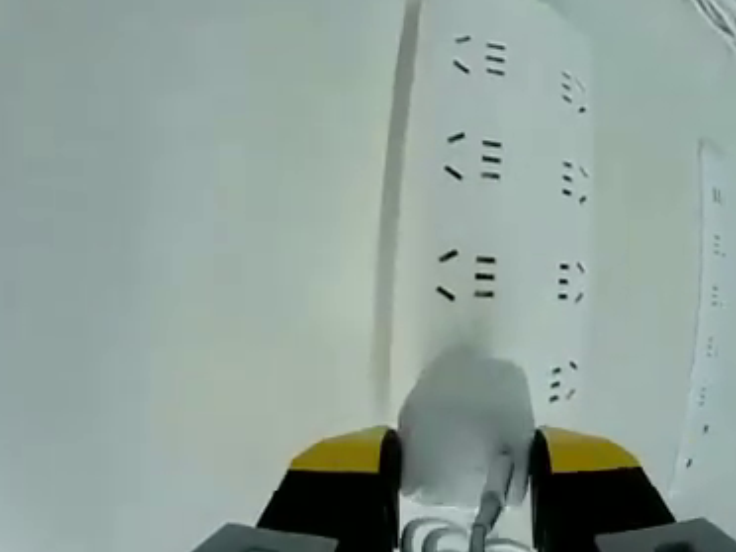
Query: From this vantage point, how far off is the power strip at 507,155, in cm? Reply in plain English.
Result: Measured from the camera, the power strip at 507,155 is 15.6 centimetres away.
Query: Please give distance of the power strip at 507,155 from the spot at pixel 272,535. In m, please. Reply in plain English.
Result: As the crow flies, the power strip at 507,155 to the spot at pixel 272,535 is 0.151 metres.
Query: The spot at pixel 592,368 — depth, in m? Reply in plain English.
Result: In camera coordinates, the spot at pixel 592,368 has a depth of 0.208 metres.
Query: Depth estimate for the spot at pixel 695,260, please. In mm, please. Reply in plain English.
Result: The camera is separated from the spot at pixel 695,260 by 240 millimetres.
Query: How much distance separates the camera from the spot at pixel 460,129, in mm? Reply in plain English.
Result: The distance between the lens and the spot at pixel 460,129 is 155 millimetres.
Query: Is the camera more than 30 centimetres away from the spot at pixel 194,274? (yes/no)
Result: No
